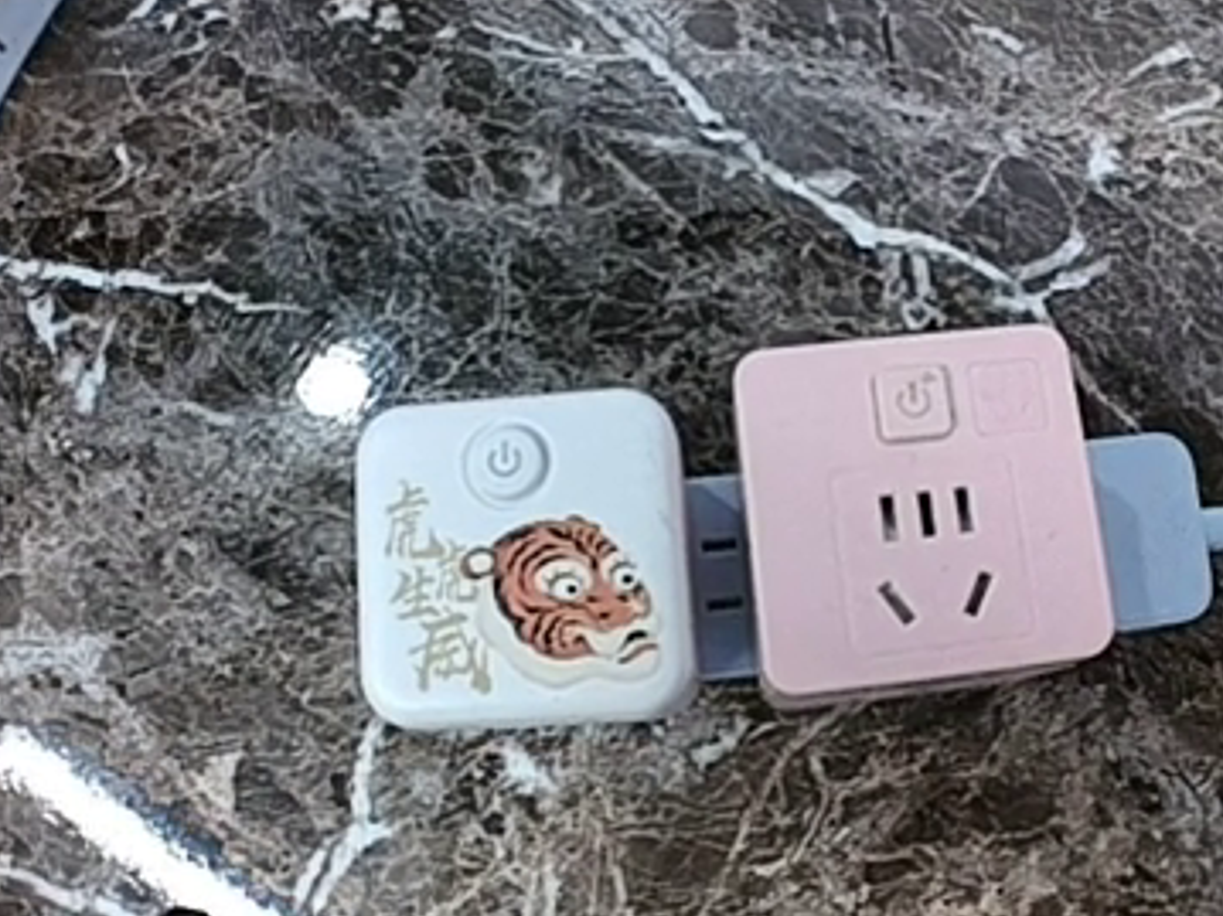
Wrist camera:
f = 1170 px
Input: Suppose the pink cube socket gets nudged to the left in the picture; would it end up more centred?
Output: Yes
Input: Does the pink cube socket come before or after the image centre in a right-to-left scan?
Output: Before
